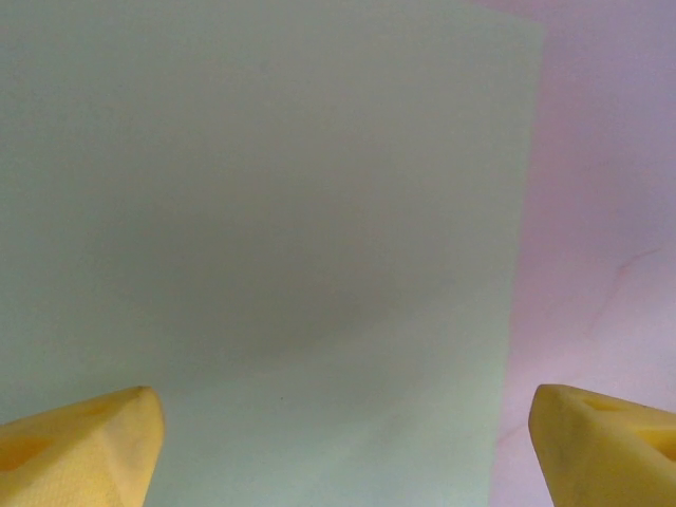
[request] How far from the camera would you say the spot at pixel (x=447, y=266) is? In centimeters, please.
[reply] 13.2 cm.
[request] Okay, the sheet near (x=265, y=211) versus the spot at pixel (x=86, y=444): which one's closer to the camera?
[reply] The spot at pixel (x=86, y=444) is closer.
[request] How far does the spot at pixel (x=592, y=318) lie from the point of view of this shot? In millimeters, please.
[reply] About 160 mm from the camera.
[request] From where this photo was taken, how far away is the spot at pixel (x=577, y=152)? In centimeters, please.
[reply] Estimated at 14.6 cm.
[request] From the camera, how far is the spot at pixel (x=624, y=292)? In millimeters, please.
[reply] Close to 165 mm.
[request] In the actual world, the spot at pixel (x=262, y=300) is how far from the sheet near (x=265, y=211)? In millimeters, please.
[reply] About 24 mm apart.
